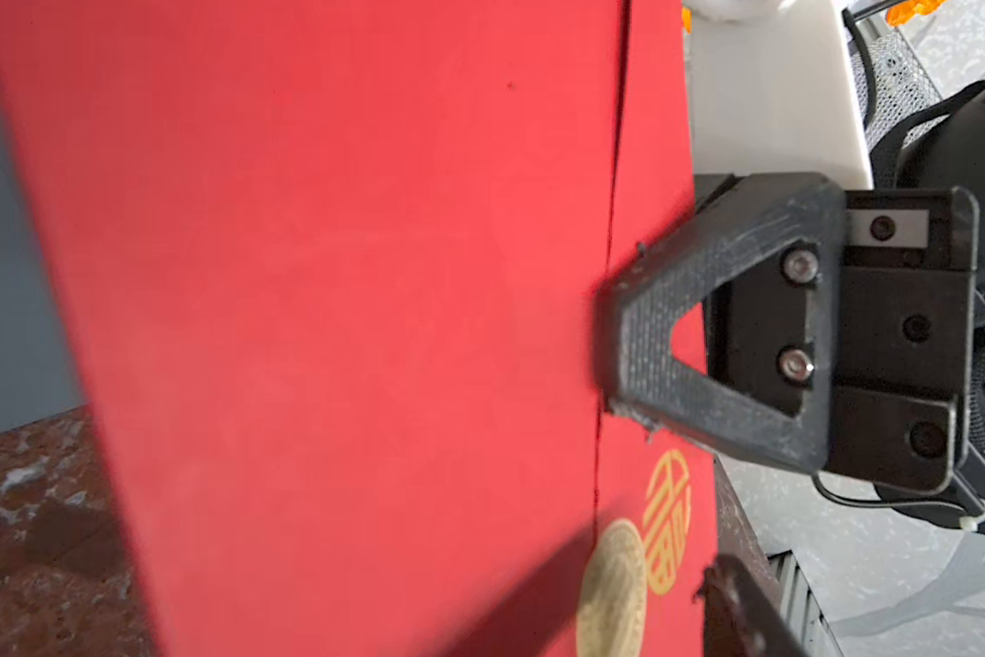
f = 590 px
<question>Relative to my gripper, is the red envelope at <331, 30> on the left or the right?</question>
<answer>Compared with the jaws, the red envelope at <331, 30> is off to the left.</answer>
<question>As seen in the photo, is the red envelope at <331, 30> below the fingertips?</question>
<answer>No.</answer>
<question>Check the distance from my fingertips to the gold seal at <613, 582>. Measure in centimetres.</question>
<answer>Straight-line range from the fingertips to the gold seal at <613, 582>: 0.7 cm.</answer>
